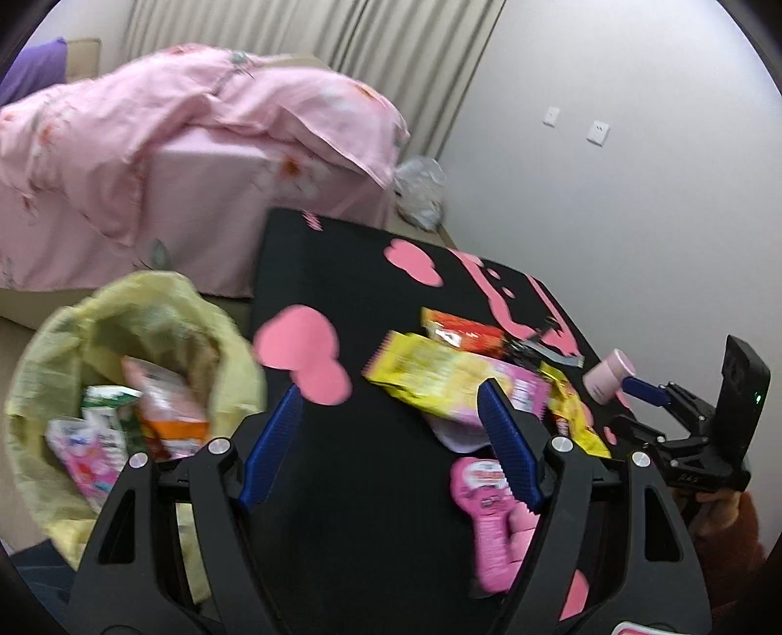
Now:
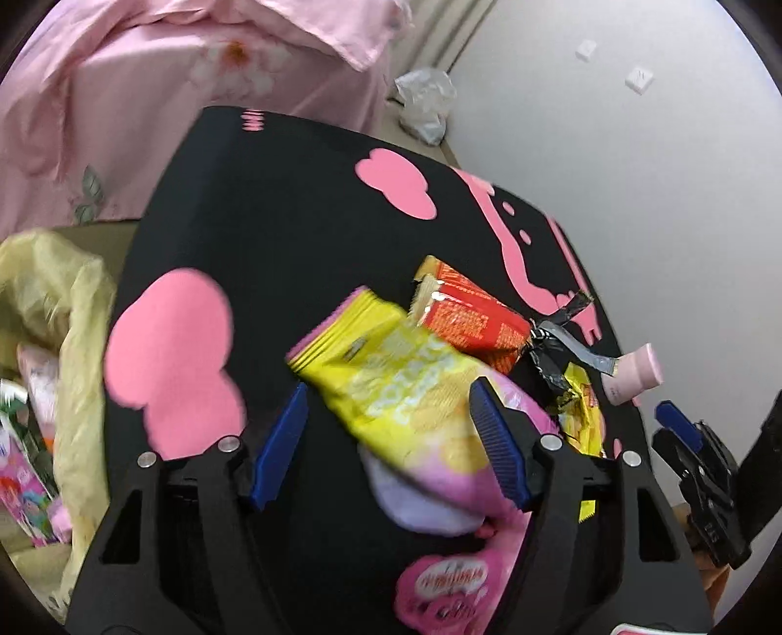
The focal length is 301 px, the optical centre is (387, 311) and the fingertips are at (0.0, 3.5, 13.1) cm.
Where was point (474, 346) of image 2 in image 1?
[471, 349]
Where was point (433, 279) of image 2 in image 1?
[434, 323]
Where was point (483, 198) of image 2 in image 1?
[474, 269]
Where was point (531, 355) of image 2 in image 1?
[514, 359]
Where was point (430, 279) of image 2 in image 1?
[432, 323]
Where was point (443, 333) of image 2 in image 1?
[448, 345]
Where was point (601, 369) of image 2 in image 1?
[573, 364]
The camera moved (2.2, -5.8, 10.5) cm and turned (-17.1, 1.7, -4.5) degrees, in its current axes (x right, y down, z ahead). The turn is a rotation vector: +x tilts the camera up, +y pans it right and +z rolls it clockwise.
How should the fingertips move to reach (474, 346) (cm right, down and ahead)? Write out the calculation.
Match in image 1: (471, 349)
Lens distortion: small
Without the rotation = (471, 349) rotated by (17.1, -1.7, 4.5) degrees = (462, 265)
Disparity in y = 265 - 346 = -81 px
Pixels from centre = 265 - 311 = -46 px
Depth = (focal length × move down - pixels from centre × move ahead) / disparity = (301 × (-5.8) - (-46) × 10.5) / (-81) = (-1745.8 - (-483)) / (-81) = -1262.8 / (-81) = 15.6 cm
Right of the camera ≈ 4.7 cm
Down from the camera ≈ 1.8 cm
From the fingertips = (right, down, depth) - fingertips = (4.7, 1.8, 15.6) - (0.0, 3.5, 13.1) = (4.7, -1.7, 2.5) cm
Between the fingers? no
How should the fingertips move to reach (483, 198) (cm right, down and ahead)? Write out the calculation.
Match in image 1: (474, 269)
Lens distortion: too large to triangulate
Estimated depth ≈ 30.8 cm
Right of the camera ≈ 10.8 cm
Down from the camera ≈ -12.7 cm
From the fingertips = (right, down, depth) - fingertips = (10.8, -12.7, 30.8) - (0.0, 3.5, 13.1) = (10.8, -16.2, 17.7) cm
Between the fingers? no
